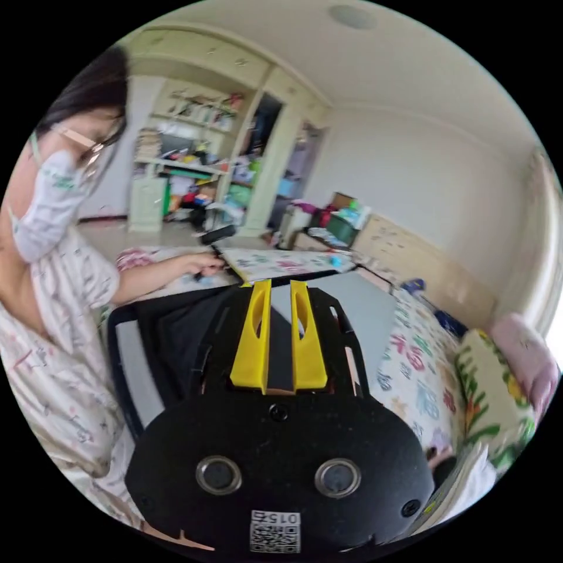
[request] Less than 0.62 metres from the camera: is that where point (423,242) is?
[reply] No
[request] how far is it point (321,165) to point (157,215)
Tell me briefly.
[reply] The distance is about 2.51 metres.
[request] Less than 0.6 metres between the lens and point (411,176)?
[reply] No
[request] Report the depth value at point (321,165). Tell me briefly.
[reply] The depth is 2.21 metres.
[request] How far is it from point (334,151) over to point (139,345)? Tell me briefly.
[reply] Straight line: 3.05 metres.
